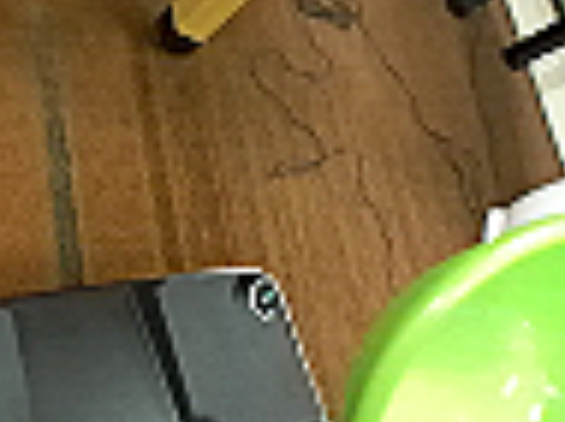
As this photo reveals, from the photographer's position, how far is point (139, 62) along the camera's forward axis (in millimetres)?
1164

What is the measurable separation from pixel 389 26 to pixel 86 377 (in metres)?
1.868

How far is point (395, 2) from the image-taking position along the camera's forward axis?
2.222 metres

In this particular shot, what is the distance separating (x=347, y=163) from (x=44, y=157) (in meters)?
0.914

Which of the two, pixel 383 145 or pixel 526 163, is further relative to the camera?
pixel 526 163

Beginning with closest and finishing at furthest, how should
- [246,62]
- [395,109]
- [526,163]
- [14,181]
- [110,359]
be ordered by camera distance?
[110,359]
[14,181]
[246,62]
[395,109]
[526,163]

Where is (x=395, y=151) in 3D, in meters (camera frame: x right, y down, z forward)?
(0.373, -0.198, 1.838)

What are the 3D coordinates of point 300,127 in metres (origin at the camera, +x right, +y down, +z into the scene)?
(0.047, -0.230, 1.502)

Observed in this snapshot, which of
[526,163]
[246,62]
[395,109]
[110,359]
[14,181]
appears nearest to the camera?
[110,359]

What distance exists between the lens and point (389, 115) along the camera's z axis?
1.882m

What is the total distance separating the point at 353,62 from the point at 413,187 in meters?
0.462

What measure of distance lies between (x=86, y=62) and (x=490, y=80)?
2193 mm

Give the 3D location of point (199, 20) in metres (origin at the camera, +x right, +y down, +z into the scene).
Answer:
(-0.180, -0.410, 1.157)

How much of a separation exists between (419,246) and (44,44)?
123.4cm

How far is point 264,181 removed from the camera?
133.1cm

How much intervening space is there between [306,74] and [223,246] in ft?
2.247

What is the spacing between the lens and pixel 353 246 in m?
1.507

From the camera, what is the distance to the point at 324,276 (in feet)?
4.534

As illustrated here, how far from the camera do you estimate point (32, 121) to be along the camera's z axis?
944 mm

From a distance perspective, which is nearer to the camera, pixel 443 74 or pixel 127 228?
pixel 127 228

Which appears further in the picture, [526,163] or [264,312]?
[526,163]

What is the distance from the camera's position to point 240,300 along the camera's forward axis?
2.532ft

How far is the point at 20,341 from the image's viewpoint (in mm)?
572
